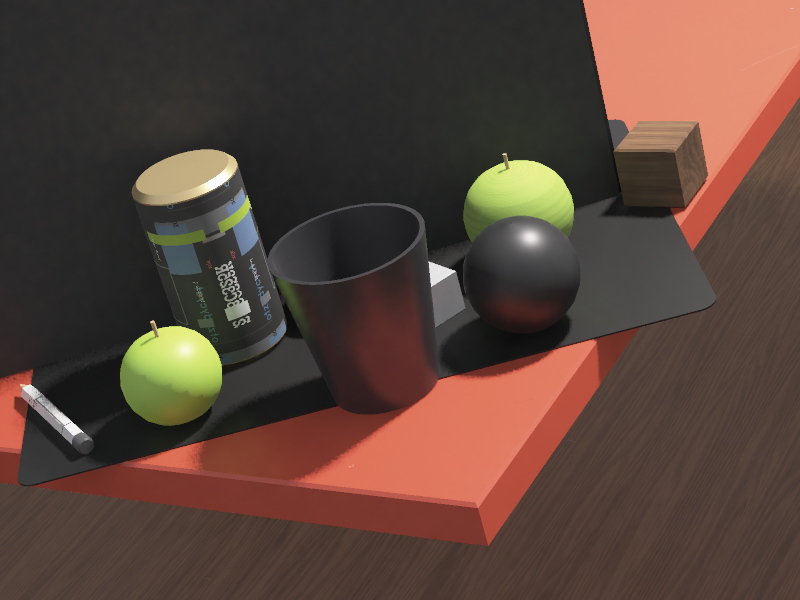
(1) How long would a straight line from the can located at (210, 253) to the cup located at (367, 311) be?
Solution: 13.6cm
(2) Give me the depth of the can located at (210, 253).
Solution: 113.8cm
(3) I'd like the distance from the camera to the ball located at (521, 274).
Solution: 108.5cm
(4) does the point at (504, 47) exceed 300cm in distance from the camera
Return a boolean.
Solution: false
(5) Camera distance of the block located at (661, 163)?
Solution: 120.5cm
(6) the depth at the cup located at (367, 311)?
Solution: 104.7cm
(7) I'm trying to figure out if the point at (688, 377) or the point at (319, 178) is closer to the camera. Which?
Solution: the point at (319, 178)
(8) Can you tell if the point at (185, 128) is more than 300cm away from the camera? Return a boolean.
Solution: false
